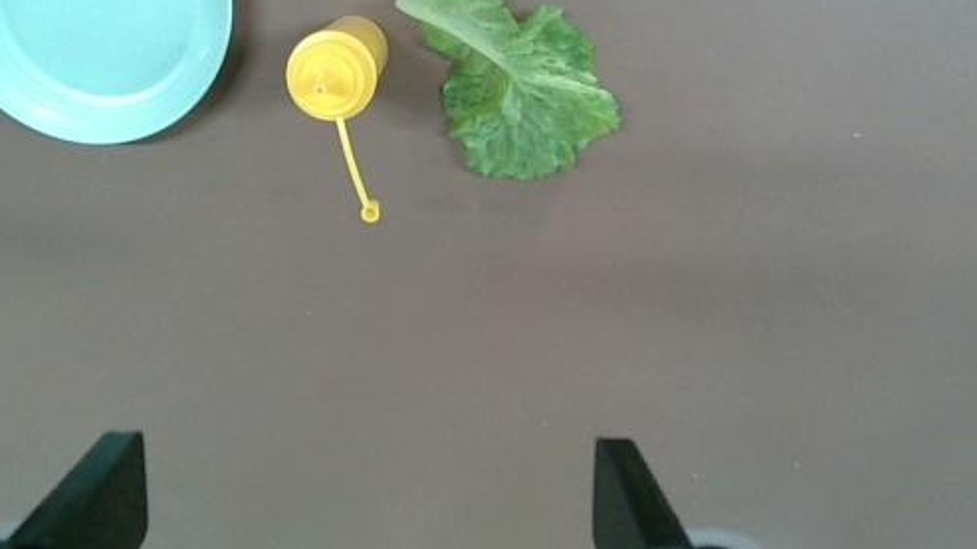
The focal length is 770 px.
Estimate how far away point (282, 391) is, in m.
0.614
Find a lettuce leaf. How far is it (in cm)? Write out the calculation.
Location: (526, 102)
Opposite edges: (445, 100), (587, 40)
Apparent size = √((587 − 445)² + (100 − 40)²) = 154 px
Actual size ≈ 10.7 cm
Depth = focal length × actual size ÷ apparent size = 770 × 10.7 ÷ 154 = 53.5 cm
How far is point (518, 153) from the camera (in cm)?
54.9
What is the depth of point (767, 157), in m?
0.558
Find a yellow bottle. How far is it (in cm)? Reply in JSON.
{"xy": [335, 64], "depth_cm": 39.0}
